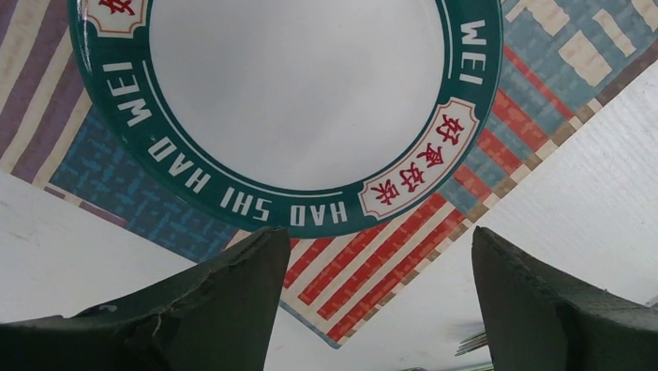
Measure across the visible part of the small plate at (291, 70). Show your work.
Physical span ≈ 19.8 cm
Edges: (90, 95), (493, 95)
Span in the image = 493 - 90 = 403 px
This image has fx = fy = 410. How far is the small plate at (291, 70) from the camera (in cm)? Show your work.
Depth = focal length × physical span / span in the image = 410 × 19.8 / 403 = 20.1 cm
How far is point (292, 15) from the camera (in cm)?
19.7
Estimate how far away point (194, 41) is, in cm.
19.9
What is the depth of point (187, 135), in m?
0.222
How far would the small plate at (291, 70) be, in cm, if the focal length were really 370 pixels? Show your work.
Depth = focal length × physical span / span in the image = 370 × 19.8 / 403 = 18.2 cm
